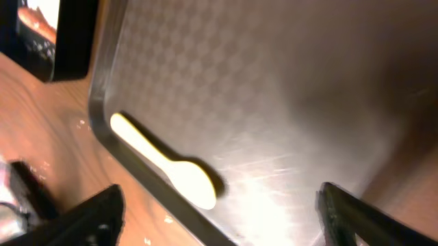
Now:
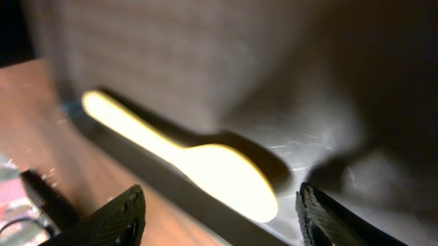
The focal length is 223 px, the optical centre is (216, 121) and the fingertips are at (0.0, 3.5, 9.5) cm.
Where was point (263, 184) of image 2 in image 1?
[211, 189]
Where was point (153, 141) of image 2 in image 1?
[153, 153]
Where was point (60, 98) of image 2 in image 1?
[87, 112]
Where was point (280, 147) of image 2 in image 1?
[224, 170]
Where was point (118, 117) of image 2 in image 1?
[132, 135]
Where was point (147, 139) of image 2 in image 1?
[149, 152]
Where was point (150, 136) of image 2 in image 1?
[152, 150]
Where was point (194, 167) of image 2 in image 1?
[175, 174]
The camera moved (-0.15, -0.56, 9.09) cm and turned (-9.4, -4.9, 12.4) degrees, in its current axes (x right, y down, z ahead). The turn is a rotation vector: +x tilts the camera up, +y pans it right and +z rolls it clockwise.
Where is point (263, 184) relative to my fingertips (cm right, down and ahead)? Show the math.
In image 1: (211, 189)
Lens distortion: small
Without the rotation = (211, 189) rotated by (9.4, 4.9, -12.4) degrees = (240, 149)
Shift in y = 149 - 184 = -35 px
Pixels from centre = 149 - 121 = 28 px
Depth = (focal length * move down - pixels from centre * move ahead) / shift = (223 * (-0.56) - 28 * 9.09) / (-35) = (-124.88 - 254.52) / (-35) = -379.4 / (-35) = 10.8 cm
Right of the camera = (x - centre x) * depth / focal length = (263 - 216) * 10.8 / 223 = 2.3 cm
Down from the camera = (y - centre y) * depth / focal length = (184 - 121) * 10.8 / 223 = 3.1 cm
Offset = (right, down, depth) - fingertips = (2.3, 3.1, 10.8) - (0.0, 3.5, 9.5) = (2.3, -0.4, 1.3) cm
If I closed now, would that point be between the fingertips? maybe
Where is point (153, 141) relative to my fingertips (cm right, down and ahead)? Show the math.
In image 1: (153, 153)
Lens distortion: small
Without the rotation = (153, 153) rotated by (9.4, 4.9, -12.4) degrees = (178, 127)
Shift in x = 178 - 153 = 25 px
Pixels from centre = 178 - 216 = -38 px
Depth = (focal length * move right - pixels from centre * move ahead) / shift = (223 * (-0.15) - (-38) * 9.09) / 25 = (-33.45 - (-345.42)) / 25 = 311.97 / 25 = 12.5 cm
Right of the camera = (x - centre x) * depth / focal length = (153 - 216) * 12.5 / 223 = -3.5 cm
Down from the camera = (y - centre y) * depth / focal length = (141 - 121) * 12.5 / 223 = 1.1 cm
Offset = (right, down, depth) - fingertips = (-3.5, 1.1, 12.5) - (0.0, 3.5, 9.5) = (-3.5, -2.4, 3.0) cm
If I closed now, would that point be between the fingertips? no
